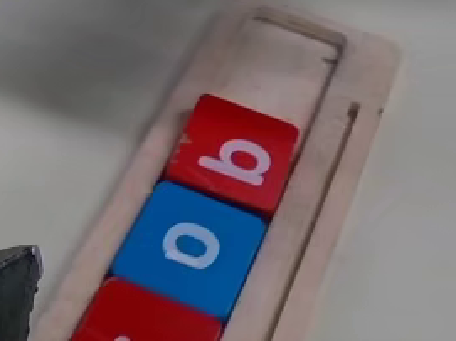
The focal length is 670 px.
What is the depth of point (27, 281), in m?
0.10
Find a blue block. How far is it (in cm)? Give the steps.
Location: (190, 246)
Endpoints: (134, 223), (247, 271)
Size in pixels = √((247 - 134)² + (271 - 223)²) = 123 px
True size ≈ 3.1 cm
Depth = focal length · true size / size in pixels = 670 · 3.1 / 123 = 16.9 cm
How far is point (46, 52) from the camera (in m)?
0.20
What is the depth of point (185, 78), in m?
0.20
